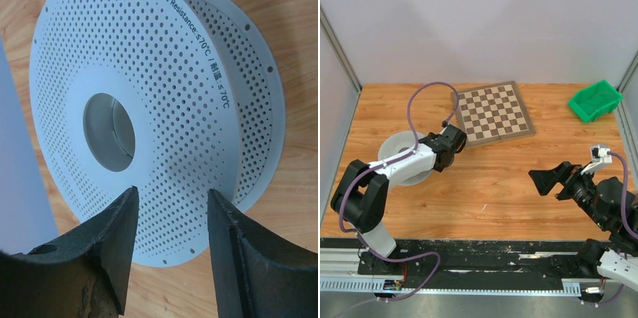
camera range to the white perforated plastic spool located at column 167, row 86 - 0.150 metres.
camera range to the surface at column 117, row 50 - 0.167 metres.
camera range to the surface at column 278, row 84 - 0.172 metres.
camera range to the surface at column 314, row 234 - 0.185 metres.
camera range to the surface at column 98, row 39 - 0.174 metres.
